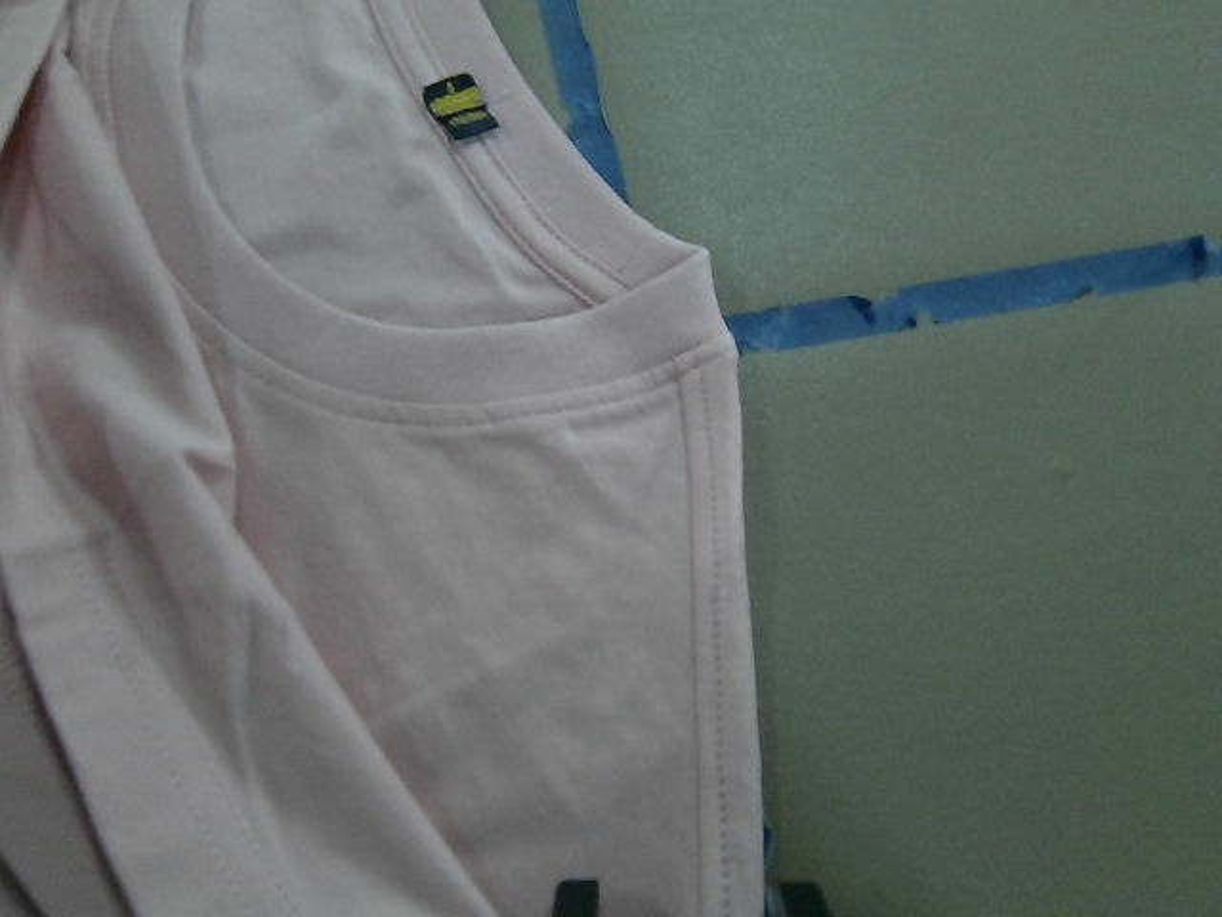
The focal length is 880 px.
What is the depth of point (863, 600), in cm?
16.9
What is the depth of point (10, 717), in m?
0.16
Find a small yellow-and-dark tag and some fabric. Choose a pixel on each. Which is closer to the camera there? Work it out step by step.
Small yellow-and-dark tag: at (455, 100), depth: about 19.9 cm
Fabric: at (375, 631), depth: about 16.5 cm
Comparison: 16.5 < 19.9
Closer: fabric
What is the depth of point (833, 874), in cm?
15.2
